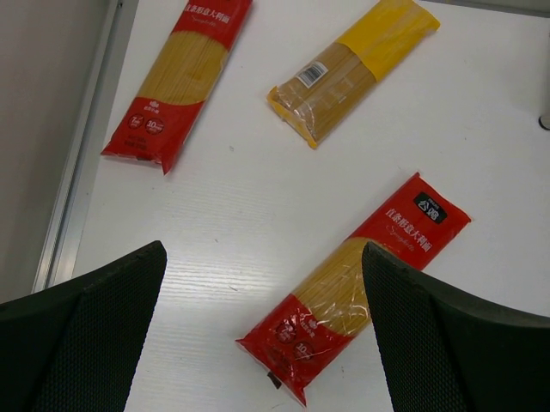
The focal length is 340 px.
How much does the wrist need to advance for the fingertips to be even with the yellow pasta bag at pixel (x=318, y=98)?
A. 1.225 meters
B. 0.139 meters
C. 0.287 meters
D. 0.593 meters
C.

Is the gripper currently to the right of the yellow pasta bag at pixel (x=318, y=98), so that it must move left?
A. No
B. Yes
A.

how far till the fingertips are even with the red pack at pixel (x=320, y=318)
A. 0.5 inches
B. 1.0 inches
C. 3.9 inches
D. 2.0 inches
D.

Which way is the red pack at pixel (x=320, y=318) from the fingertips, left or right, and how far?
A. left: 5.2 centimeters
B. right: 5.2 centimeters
B.

